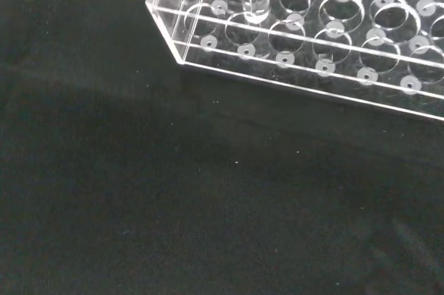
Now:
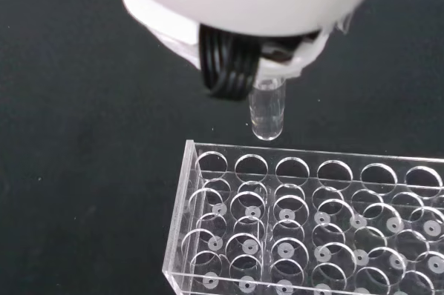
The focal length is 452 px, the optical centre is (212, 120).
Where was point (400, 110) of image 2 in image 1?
out of view
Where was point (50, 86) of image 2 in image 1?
out of view
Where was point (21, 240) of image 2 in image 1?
out of view
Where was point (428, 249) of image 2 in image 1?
out of view
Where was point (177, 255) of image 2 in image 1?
out of view
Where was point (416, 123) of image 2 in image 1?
out of view
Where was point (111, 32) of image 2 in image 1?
out of view
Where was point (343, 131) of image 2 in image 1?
out of view
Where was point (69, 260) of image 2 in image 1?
[67, 6]
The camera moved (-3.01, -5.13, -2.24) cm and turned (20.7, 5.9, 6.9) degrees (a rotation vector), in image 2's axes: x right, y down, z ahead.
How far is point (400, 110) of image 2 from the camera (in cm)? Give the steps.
Match in image 1: out of view, so can't triangulate
Depth ≈ 37.3 cm
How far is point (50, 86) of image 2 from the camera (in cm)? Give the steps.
Match in image 1: out of view, so can't triangulate
Depth ≈ 41.6 cm
